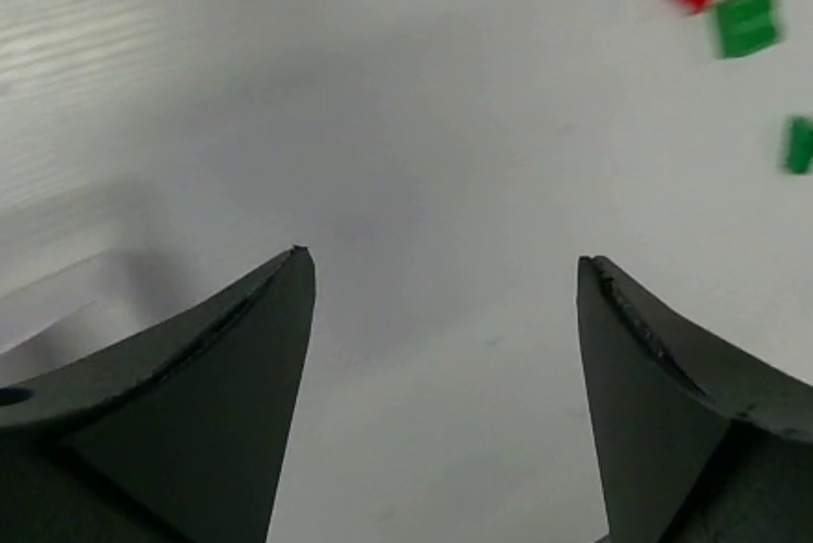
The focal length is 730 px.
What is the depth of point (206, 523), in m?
0.091
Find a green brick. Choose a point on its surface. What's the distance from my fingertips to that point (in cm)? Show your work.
Where the fingertips would meet: at (442, 267), depth: about 14.9 cm
Green brick: at (743, 19), depth: about 40.2 cm
Ahead = object depth - fingertip depth = 40.2 - 14.9 = 25.3 cm
Right of the fingertips: about 15.7 cm
Down from the fingertips: about -10.7 cm
Total distance = sqrt(ahead^2 + right^2 + down^2) = sqrt(25.3^2 + 15.7^2 + (-10.7)^2) = 31.6 cm
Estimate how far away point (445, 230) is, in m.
0.362
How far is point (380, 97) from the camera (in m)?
0.340
